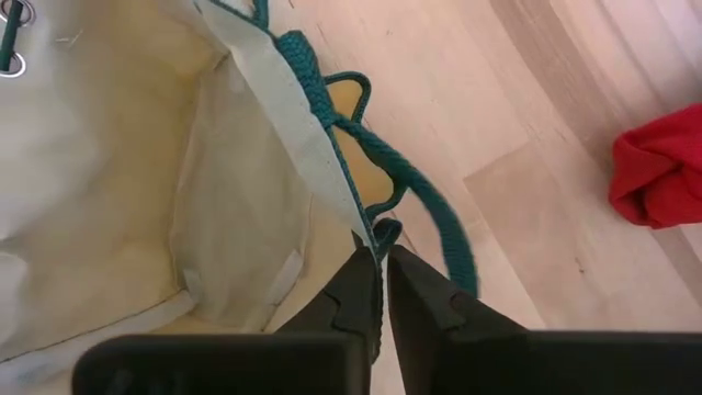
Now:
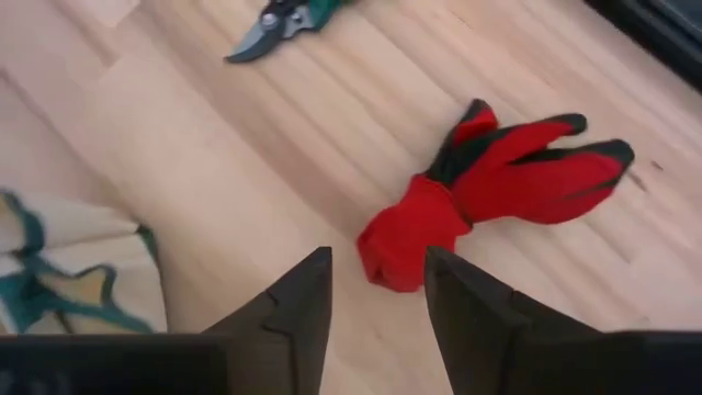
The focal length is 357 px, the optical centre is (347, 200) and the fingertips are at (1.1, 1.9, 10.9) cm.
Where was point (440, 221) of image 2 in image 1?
out of view
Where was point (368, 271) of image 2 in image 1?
[616, 187]
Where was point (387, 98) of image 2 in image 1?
out of view
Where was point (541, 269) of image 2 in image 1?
out of view
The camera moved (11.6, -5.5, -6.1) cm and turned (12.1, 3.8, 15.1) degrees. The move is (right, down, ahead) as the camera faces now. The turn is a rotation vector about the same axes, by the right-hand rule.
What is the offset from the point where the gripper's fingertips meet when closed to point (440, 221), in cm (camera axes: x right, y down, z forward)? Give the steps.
Same point in image 1: out of view, so can't triangulate
Depth by eye ≈ 22.1 cm
Right of the camera = (x - centre x) * depth / focal length = (440 - 347) * 22.1 / 357 = 5.8 cm
Down from the camera = (y - centre y) * depth / focal length = (221 - 200) * 22.1 / 357 = 1.3 cm
From the fingertips = (right, down, depth) - fingertips = (5.8, 1.3, 22.1) - (1.1, 1.9, 10.9) = (4.7, -0.6, 11.2) cm
Between the fingers? no
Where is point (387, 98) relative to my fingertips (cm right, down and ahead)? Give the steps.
Same point in image 1: out of view, so can't triangulate
Depth by eye ≈ 28.9 cm
Right of the camera = (x - centre x) * depth / focal length = (387 - 347) * 28.9 / 357 = 3.2 cm
Down from the camera = (y - centre y) * depth / focal length = (98 - 200) * 28.9 / 357 = -8.3 cm
From the fingertips = (right, down, depth) - fingertips = (3.2, -8.3, 28.9) - (1.1, 1.9, 10.9) = (2.1, -10.2, 18.0) cm
Between the fingers? no
